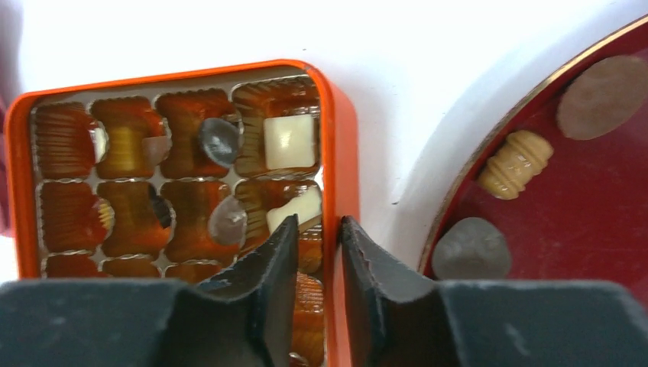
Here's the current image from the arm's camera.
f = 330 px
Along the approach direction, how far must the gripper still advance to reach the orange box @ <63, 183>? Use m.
0.040 meters
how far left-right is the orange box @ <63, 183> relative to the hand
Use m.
0.149 meters to the left
